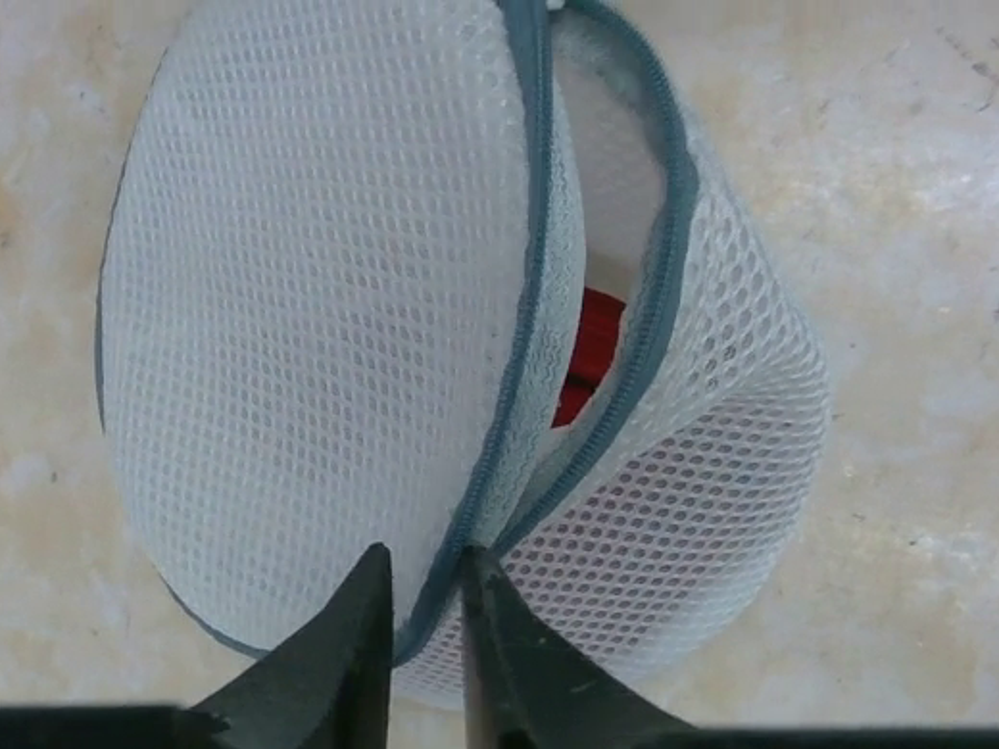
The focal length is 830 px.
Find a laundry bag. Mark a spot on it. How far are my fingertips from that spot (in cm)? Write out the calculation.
Where the fingertips would meet: pixel (428, 569), depth: about 14.9 cm
Laundry bag: pixel (458, 340), depth: about 14.7 cm
Forward = object depth - fingertip depth = 14.7 - 14.9 = -0.2 cm
Right of the fingertips: about 0.5 cm
Down from the fingertips: about -4.1 cm
Distance = sqrt(forward^2 + right^2 + down^2) = sqrt((-0.2)^2 + 0.5^2 + (-4.1)^2) = 4.1 cm
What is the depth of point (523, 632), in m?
0.103
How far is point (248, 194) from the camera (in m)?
0.184
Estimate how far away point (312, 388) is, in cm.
17.8
